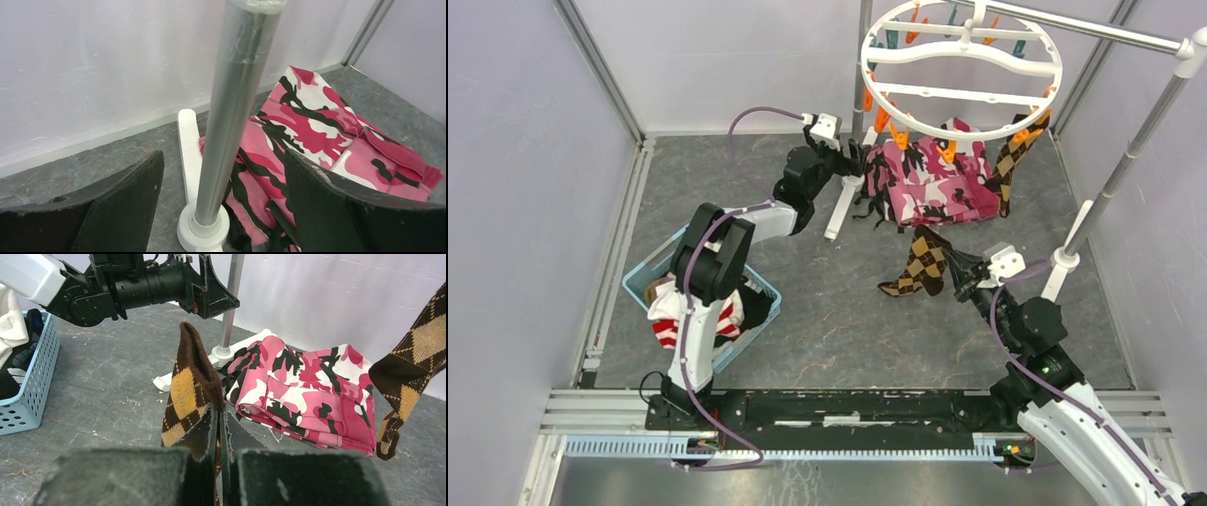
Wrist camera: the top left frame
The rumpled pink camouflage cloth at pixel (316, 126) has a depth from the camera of 0.370m.
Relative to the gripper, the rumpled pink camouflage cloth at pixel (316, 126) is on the right.
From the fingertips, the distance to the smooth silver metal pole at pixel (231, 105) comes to 0.044m.
